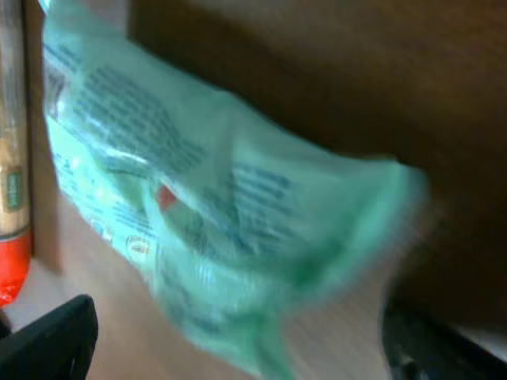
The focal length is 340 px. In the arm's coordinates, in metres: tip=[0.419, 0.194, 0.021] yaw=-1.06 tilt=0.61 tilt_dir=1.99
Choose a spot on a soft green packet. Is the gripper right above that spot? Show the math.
Soft green packet: at (249, 217)
Spot straight below the gripper: (247, 305)
Offset right in the image ≈ -0.001 m
Offset up in the image ≈ 0.026 m
Image right, in the arm's axes = (cos(yaw), sin(yaw)) = (cos(-1.06), sin(-1.06)) = (0.489, -0.872)
Image up, in the arm's axes = (-sin(yaw), cos(yaw)) = (0.872, 0.489)
Move = offset right × image right + offset up × image up = -0.001 × (0.489, -0.872) + 0.026 × (0.872, 0.489) = (0.022, 0.014) m
New position = tip + move = (0.419, 0.194) + (0.022, 0.014) = (0.441, 0.208) m
Distance to move = √(0.022² + 0.014²) = 0.026 m
Lined up (within 0.02 m)? 0.026 ≥ 0.02, so no
